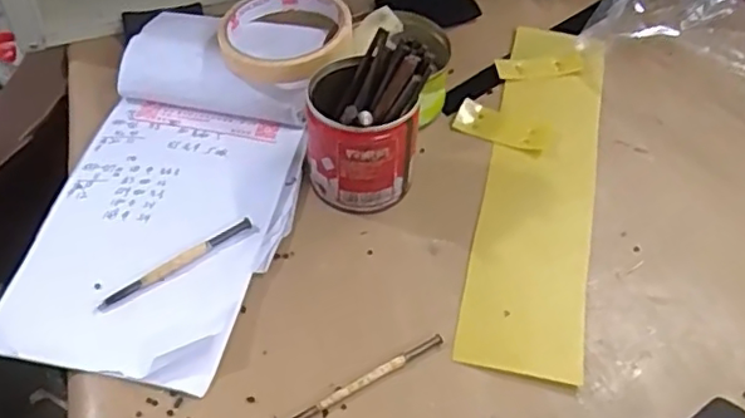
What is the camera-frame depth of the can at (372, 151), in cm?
42.1
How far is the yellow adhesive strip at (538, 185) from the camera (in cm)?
44.2
